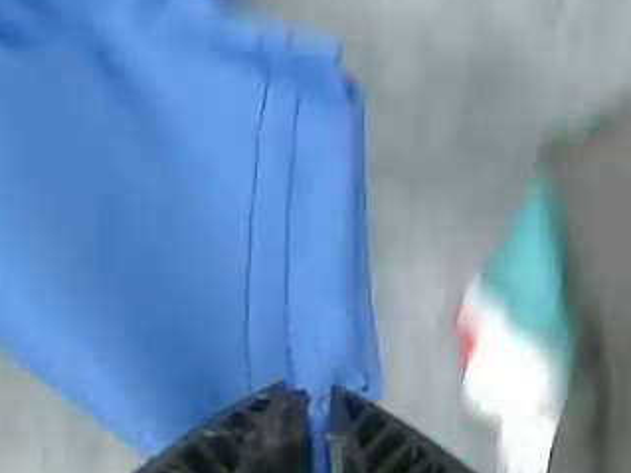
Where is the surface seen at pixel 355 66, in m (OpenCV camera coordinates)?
(0.011, -0.045, 0.240)

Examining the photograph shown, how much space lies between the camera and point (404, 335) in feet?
0.832

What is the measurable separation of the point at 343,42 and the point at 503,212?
0.208ft

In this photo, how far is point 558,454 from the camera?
0.639 ft

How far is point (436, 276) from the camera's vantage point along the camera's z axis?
0.823 ft

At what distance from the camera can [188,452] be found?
116 millimetres

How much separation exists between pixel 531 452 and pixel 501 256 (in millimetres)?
46

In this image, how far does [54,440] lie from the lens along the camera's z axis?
0.258 metres

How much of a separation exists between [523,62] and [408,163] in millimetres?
40

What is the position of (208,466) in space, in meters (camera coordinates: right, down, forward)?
(-0.014, 0.029, 0.114)

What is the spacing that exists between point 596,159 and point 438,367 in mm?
89

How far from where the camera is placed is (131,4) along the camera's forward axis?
0.214 m

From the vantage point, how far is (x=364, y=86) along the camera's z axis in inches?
9.47

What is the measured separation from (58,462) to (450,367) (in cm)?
11.6

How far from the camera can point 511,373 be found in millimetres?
211

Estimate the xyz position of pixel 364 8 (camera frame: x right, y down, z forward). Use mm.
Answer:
(13, -59, 237)

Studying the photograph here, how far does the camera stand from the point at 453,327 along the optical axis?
254 mm
